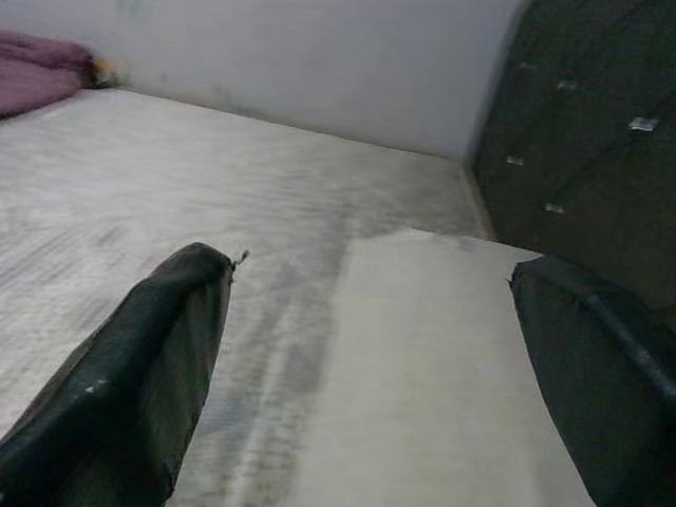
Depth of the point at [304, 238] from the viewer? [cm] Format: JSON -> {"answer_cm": 83.9}
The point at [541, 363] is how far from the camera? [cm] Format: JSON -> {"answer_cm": 9.0}
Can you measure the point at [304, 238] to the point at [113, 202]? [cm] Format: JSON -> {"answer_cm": 37.8}
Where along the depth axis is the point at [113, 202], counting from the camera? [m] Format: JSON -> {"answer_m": 0.832}
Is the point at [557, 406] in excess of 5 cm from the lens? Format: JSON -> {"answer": true}
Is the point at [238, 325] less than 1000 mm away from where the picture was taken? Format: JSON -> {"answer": true}
